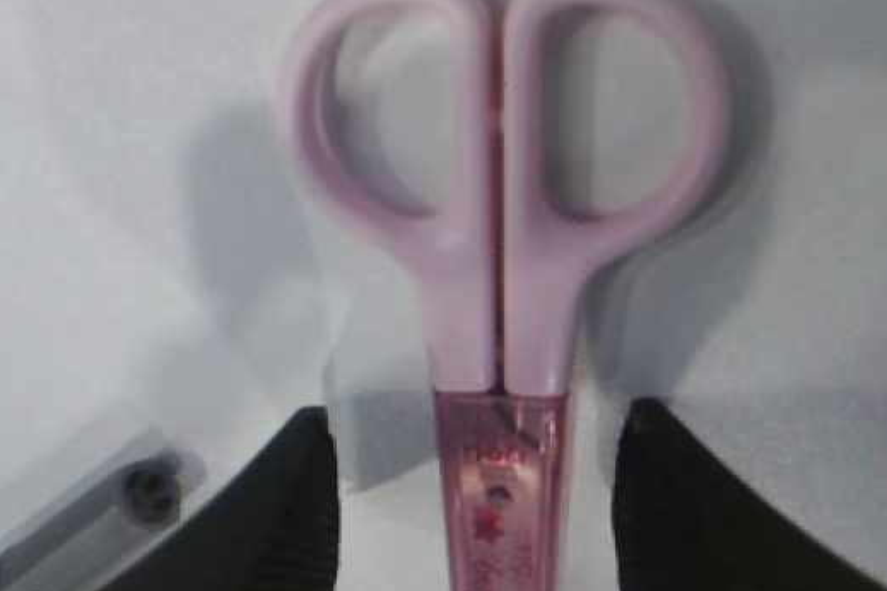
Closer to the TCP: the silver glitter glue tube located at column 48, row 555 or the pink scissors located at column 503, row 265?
pink scissors
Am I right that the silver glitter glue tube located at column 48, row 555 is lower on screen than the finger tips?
yes
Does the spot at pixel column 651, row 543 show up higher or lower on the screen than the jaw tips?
lower
